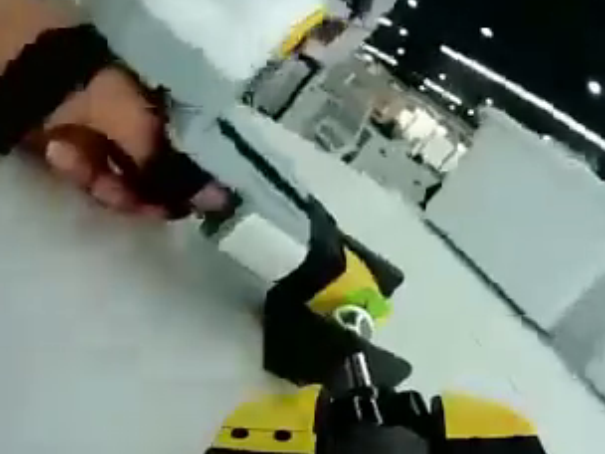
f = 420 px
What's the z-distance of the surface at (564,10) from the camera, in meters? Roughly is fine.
Approximately 2.95 meters.

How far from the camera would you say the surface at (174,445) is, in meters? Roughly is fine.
The camera is 0.10 meters from the surface at (174,445).

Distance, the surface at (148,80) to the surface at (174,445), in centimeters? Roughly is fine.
I get 11 centimeters.

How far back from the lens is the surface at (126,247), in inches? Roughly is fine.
It's 6 inches away.

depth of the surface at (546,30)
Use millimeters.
Around 3405 millimeters.

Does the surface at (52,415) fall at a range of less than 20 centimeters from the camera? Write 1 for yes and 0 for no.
1

